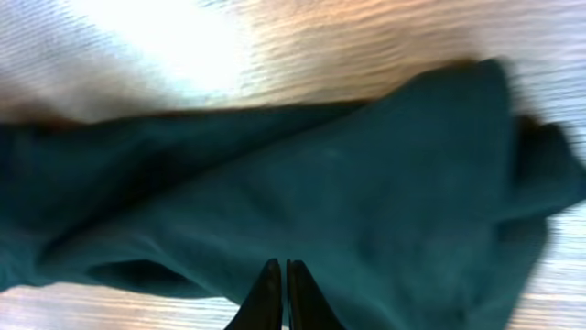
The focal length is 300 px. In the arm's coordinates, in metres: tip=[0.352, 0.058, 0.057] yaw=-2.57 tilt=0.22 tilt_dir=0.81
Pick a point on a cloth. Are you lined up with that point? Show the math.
Cloth: pixel (367, 183)
Where the gripper would land: (315, 183)
Error right in the picture ≈ 0.025 m
Error up in the picture ≈ 0.003 m
Picture right, in the arm's axes = (cos(yaw), sin(yaw)) = (cos(-2.57), sin(-2.57)) = (-0.841, -0.541)
Picture up, in the arm's axes = (-sin(yaw), cos(yaw)) = (0.541, -0.841)
Move = error right × picture right + error up × picture up = 0.025 × (-0.841, -0.541) + 0.003 × (0.541, -0.841) = (-0.019, -0.016) m
Goal = tip + move = (0.352, 0.058) + (-0.019, -0.016) = (0.333, 0.042) m
Distance to move = √((-0.019)² + (-0.016)²) = 0.025 m
Lined up (within 0.02 m)? 0.025 ≥ 0.02, so no
